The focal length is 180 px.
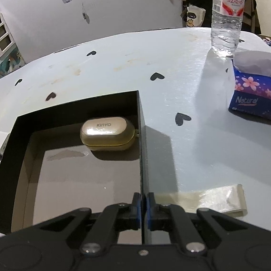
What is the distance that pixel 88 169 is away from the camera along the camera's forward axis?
233mm

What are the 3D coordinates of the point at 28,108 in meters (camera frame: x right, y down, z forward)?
(-0.248, -0.069, 0.354)

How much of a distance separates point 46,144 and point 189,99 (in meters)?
0.25

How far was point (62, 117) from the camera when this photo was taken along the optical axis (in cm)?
24.1

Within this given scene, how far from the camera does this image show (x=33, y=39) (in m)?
0.93

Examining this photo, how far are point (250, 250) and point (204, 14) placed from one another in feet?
3.53

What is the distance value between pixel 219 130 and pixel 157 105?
10.5 centimetres

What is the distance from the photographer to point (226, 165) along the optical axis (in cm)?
20.4

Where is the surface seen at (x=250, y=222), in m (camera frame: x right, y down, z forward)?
(0.135, 0.099, 0.157)

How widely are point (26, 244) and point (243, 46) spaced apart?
1.783 feet

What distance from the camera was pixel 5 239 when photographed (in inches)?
1.84

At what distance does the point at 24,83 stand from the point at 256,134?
0.57 metres

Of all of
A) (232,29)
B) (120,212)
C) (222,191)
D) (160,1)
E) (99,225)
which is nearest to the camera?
(99,225)

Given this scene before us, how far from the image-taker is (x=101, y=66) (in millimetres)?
381

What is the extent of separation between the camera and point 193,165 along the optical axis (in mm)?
213

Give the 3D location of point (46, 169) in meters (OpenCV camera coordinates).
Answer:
(-0.139, 0.048, 0.246)

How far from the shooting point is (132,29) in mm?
965

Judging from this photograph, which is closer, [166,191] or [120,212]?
[120,212]

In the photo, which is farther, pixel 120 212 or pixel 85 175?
pixel 85 175

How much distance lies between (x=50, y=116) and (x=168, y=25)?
102.0 centimetres

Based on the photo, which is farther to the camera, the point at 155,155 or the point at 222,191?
the point at 155,155

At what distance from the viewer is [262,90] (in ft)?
0.65

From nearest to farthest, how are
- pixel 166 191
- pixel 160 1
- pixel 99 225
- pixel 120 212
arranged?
pixel 99 225, pixel 120 212, pixel 166 191, pixel 160 1
